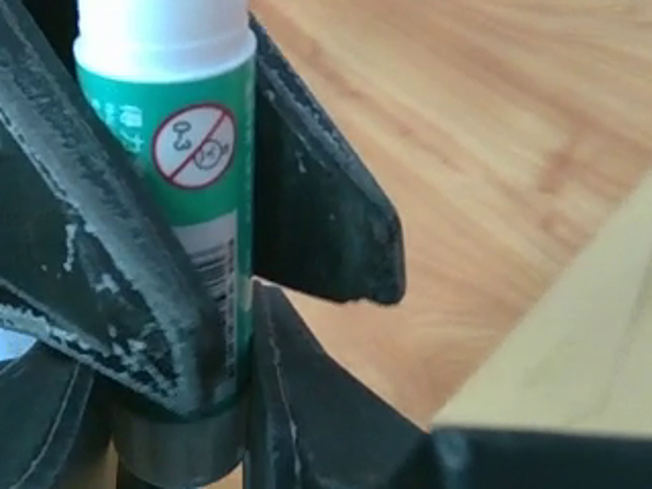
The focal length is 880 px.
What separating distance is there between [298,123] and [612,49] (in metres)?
0.44

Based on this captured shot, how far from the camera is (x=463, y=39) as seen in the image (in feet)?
1.83

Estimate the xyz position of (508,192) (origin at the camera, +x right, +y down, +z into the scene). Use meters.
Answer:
(0.098, -0.029, 0.506)

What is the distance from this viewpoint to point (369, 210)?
4.00 inches

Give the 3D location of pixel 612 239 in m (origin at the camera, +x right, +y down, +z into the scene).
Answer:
(0.139, -0.003, 0.465)

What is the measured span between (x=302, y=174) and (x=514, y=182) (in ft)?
1.37

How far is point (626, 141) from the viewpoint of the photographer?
480mm

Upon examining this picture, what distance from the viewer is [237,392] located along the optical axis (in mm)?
114

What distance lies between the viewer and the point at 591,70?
1.655 ft

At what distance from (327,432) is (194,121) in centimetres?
3.4

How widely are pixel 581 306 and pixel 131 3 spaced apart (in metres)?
0.41

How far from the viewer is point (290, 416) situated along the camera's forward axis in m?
0.09

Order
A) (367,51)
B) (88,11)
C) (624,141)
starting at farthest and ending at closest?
(367,51)
(624,141)
(88,11)

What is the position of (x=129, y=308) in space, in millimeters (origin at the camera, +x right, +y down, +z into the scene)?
(-20, 7, 88)

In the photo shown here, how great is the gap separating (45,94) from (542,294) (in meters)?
0.41

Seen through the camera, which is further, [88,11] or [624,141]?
[624,141]

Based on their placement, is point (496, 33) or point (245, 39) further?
point (496, 33)

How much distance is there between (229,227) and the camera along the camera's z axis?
99 millimetres

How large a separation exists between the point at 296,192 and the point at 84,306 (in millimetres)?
28

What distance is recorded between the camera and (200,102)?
0.09m

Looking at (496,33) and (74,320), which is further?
(496,33)

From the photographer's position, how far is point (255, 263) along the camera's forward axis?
11.1 centimetres

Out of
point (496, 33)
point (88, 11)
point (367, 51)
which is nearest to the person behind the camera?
point (88, 11)
